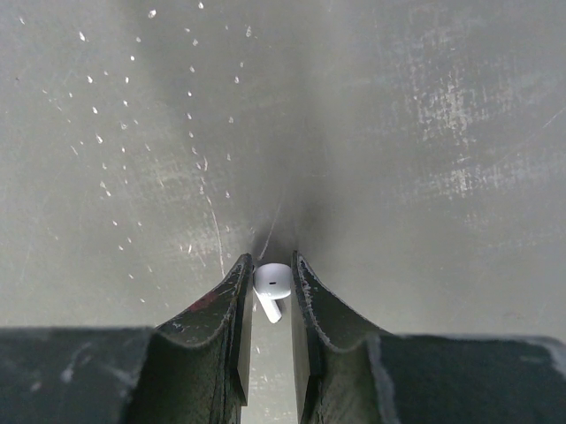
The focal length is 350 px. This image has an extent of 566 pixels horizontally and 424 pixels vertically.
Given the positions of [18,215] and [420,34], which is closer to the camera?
[420,34]

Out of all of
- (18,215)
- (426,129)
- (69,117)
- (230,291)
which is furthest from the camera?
(18,215)

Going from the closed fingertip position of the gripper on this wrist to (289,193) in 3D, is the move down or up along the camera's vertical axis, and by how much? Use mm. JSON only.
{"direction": "up", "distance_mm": 29}

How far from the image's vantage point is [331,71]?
122 millimetres

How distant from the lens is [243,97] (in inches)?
5.14

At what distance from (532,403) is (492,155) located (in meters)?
0.114

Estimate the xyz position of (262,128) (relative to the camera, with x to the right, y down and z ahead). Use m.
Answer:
(-0.008, -0.033, 0.134)

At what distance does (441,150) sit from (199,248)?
10.8 centimetres

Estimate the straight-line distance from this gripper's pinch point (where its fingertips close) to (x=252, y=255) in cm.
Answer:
1.1

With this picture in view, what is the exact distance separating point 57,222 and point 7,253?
0.131 feet

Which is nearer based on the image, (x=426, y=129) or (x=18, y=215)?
(x=426, y=129)

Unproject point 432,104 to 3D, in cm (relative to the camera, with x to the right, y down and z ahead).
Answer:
(5.2, -3.9, 12.1)

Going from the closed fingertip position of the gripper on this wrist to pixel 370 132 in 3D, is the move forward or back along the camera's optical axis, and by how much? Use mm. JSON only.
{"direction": "back", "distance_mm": 21}

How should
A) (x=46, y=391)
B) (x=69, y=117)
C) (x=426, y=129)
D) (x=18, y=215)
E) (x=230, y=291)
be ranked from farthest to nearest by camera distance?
(x=18, y=215) → (x=69, y=117) → (x=426, y=129) → (x=230, y=291) → (x=46, y=391)

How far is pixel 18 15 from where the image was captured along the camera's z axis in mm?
133

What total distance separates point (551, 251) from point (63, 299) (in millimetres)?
229

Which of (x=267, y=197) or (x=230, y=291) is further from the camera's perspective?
(x=267, y=197)

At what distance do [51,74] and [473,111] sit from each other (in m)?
0.163

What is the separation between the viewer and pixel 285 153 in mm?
136

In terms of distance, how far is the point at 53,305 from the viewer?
18.6 cm

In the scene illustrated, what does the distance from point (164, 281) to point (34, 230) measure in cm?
7.0

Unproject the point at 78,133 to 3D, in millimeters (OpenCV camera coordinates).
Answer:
(-88, -35, 147)

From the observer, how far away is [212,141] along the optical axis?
5.47 inches

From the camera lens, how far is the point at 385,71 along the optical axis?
0.393ft

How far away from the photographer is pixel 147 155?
0.478ft

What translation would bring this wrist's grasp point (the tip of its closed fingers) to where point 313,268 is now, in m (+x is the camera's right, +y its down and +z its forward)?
(0.017, 0.004, 0.003)

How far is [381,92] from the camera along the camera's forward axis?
0.122 m
